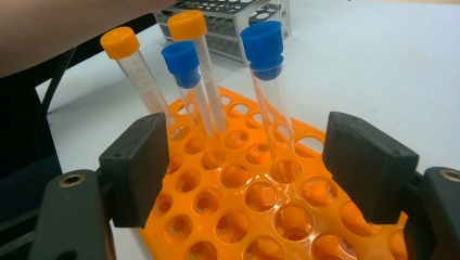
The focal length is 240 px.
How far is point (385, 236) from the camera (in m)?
0.102
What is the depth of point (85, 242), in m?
0.048
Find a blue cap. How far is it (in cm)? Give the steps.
Position in the image: (179, 54)
Opposite edges: (175, 42), (193, 86)
Span in the image = sqrt((193 - 175)^2 + (86 - 42)^2) = 48 px
Actual span: about 2.3 cm
Depth = focal length * actual span / span in the image = 240 * 2.3 / 48 = 11.5 cm
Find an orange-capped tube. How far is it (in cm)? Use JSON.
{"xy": [120, 43], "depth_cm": 13.8}
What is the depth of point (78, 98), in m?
0.403
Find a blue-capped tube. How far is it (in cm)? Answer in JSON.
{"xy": [260, 36], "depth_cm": 8.7}
